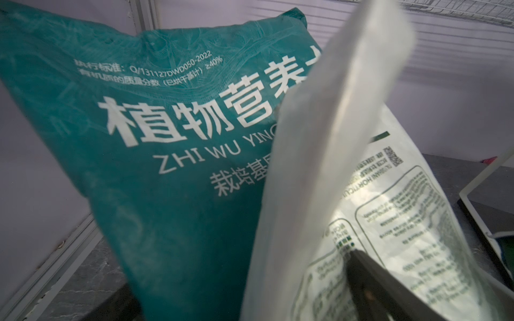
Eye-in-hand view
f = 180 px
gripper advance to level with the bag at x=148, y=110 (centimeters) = 3.8
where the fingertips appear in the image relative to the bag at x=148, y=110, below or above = below
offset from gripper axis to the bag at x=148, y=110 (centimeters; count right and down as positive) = (-6.1, -6.5)
